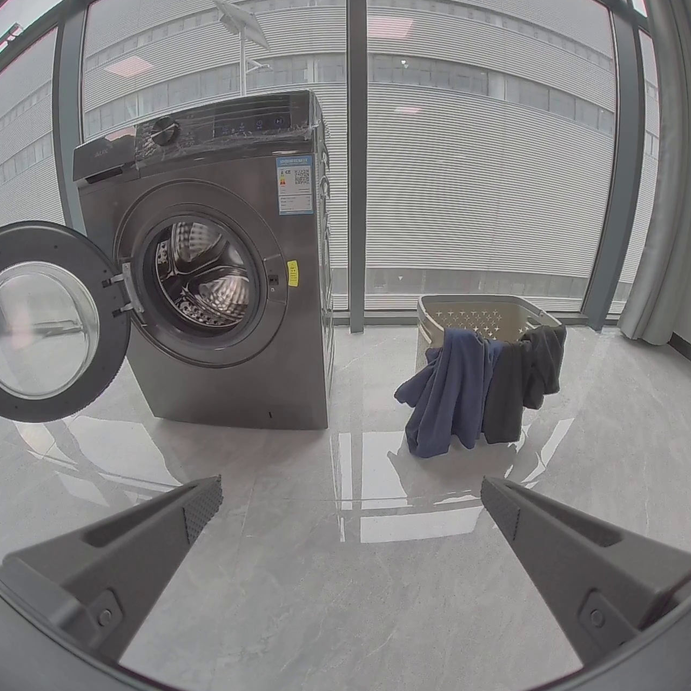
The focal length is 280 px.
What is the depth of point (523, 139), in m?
1.045
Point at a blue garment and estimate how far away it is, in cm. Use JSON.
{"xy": [446, 395], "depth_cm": 63.2}
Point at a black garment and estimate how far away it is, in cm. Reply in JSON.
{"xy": [525, 375], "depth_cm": 63.4}
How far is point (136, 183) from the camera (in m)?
0.472
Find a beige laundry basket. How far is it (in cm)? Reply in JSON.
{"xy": [503, 317], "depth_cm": 86.2}
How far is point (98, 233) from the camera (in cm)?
52.5
